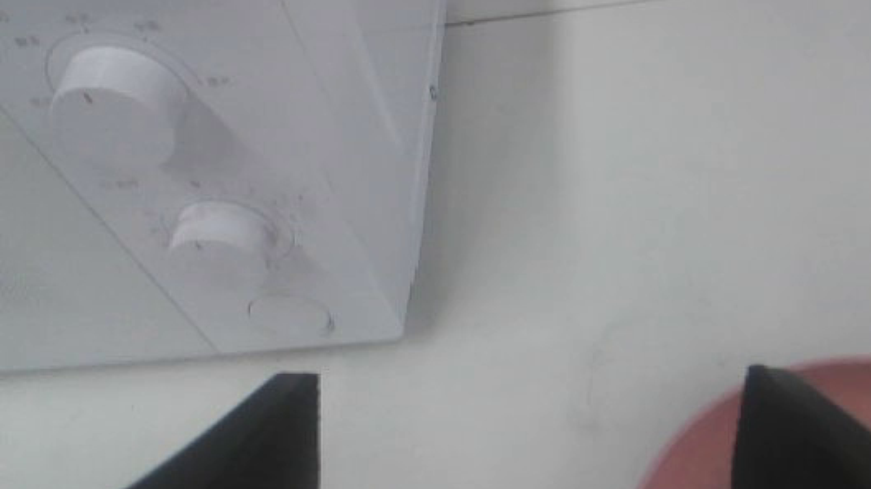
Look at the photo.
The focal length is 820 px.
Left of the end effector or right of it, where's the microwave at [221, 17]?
left
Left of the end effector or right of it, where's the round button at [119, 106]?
left
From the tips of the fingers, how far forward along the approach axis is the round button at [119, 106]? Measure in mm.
146
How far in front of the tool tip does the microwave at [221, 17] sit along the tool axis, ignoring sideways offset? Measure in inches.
6.0
